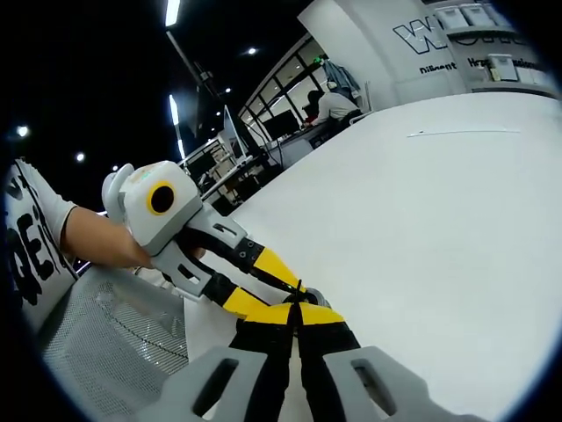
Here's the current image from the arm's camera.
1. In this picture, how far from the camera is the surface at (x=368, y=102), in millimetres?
1767 millimetres
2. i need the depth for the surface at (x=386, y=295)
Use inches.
4.6 inches
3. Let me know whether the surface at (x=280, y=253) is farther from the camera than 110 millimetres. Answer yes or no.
yes
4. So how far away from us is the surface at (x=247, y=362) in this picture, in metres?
0.047 metres
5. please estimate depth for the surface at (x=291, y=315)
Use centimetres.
9.3 centimetres
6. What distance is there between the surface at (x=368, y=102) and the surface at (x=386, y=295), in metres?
2.332 metres
